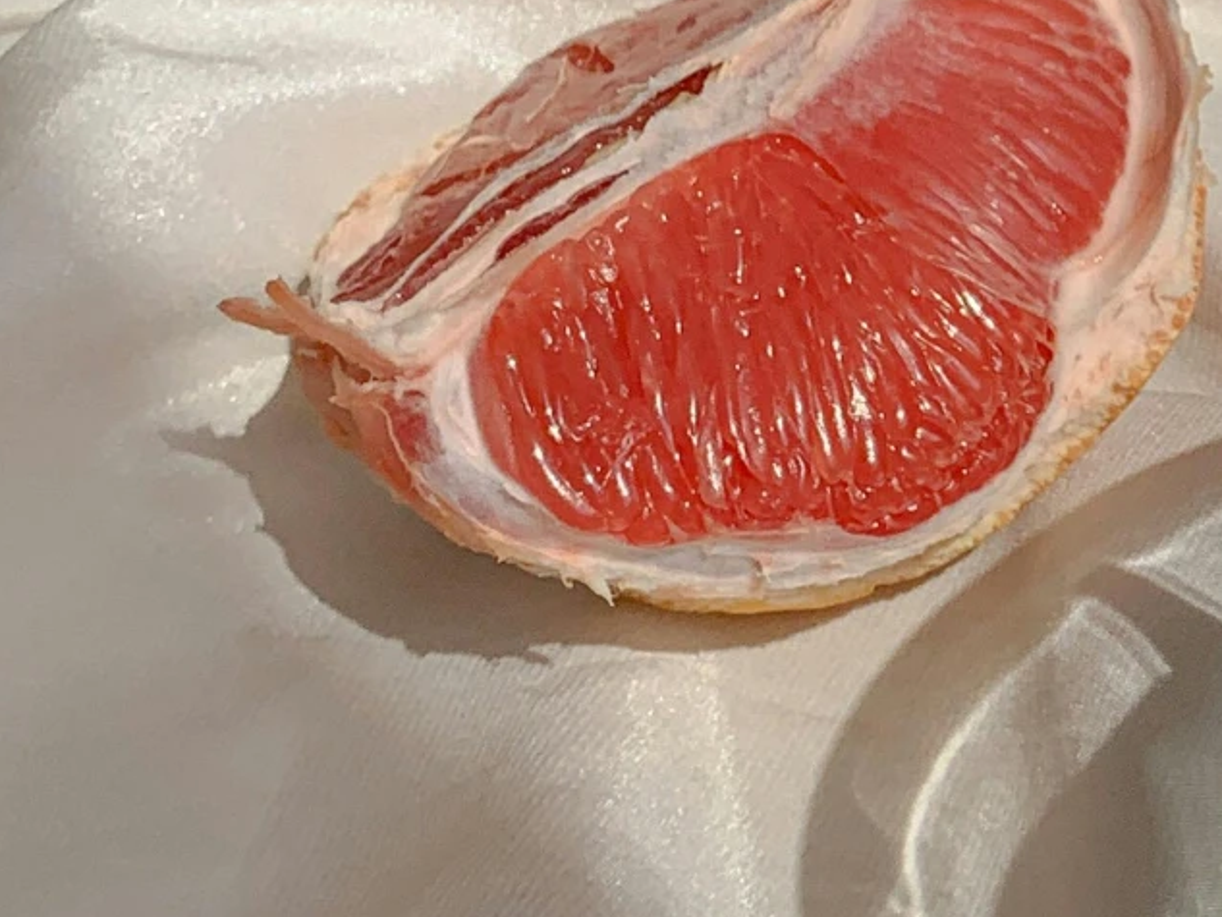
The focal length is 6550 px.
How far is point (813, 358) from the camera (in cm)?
48.4
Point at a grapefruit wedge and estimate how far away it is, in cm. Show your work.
Pixel: (784, 255)
Opposite edges: (365, 460), (1188, 58)
Apparent span = sqrt((1188 - 365)^2 + (460 - 58)^2) = 916 px
Real span ≈ 6.8 cm
Distance from the camera = focal length * real span / apparent span = 6550 * 6.8 / 916 = 48.6 cm
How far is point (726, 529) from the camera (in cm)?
47.9
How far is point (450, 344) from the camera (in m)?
0.480
